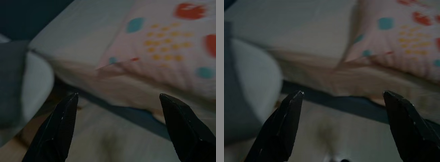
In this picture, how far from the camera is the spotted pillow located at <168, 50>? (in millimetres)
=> 289
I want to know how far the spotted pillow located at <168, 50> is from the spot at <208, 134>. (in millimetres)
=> 249
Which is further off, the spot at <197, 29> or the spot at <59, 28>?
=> spot at <59, 28>
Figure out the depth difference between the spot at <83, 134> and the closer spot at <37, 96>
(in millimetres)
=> 299
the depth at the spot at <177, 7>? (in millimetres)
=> 331
